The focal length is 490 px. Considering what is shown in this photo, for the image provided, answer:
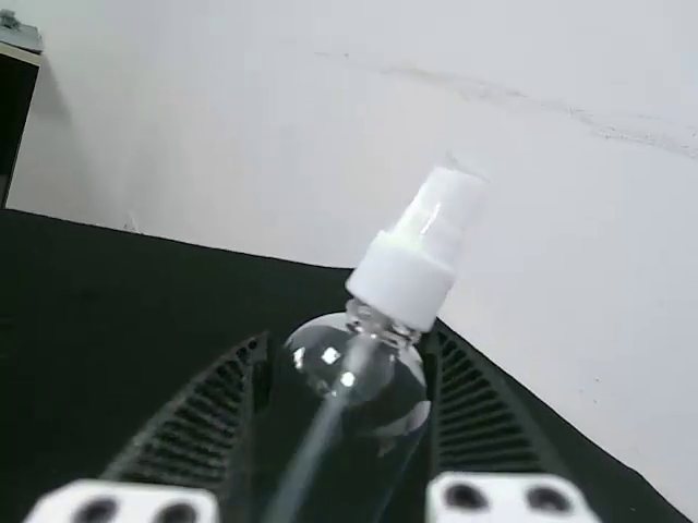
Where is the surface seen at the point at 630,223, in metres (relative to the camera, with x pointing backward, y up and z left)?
(-0.373, 0.026, -0.217)

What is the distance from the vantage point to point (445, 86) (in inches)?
19.32

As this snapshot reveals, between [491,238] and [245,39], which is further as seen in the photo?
[245,39]

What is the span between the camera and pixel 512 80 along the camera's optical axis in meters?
0.442

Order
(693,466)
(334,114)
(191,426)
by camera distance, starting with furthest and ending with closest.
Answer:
(334,114) > (693,466) > (191,426)

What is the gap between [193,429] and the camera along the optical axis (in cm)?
9.5

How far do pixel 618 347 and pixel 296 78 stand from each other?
485mm

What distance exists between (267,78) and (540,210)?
42.8cm

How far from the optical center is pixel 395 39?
0.534m

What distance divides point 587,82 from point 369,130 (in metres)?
0.233

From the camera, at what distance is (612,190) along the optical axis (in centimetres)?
38.3

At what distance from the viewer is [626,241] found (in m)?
0.375

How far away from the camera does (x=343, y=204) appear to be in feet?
1.920

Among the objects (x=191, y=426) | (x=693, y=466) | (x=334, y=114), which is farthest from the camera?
(x=334, y=114)

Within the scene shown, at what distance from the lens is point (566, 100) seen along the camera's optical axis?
16.04 inches

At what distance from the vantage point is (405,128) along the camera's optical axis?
1.725 ft

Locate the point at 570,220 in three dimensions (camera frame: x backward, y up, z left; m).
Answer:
(-0.405, 0.031, -0.187)

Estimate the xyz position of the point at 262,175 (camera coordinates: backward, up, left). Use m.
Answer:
(-0.694, 0.115, 0.112)

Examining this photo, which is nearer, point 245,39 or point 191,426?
point 191,426

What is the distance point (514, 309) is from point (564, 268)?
5.7cm

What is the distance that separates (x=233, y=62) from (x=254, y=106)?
0.088m

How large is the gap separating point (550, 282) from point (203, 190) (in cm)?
56.8

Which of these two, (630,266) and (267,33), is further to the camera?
(267,33)
